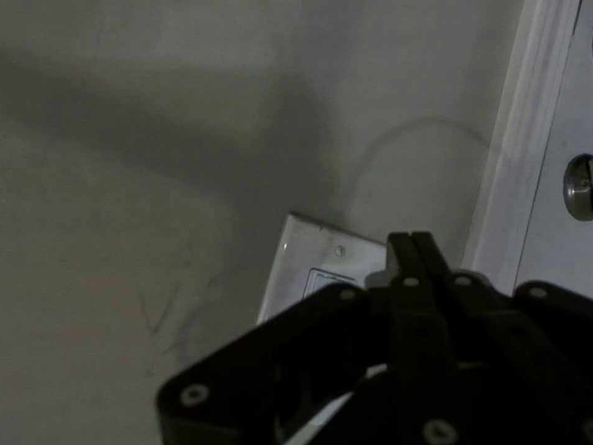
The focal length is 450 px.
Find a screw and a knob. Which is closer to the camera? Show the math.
Screw: at (194, 394), depth ≈ 8.6 cm
Knob: at (592, 181), depth ≈ 41.5 cm
Compare the depths: 8.6 < 41.5
Closer: screw
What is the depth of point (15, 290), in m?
0.219
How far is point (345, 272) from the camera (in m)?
0.297
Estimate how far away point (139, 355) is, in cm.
24.5
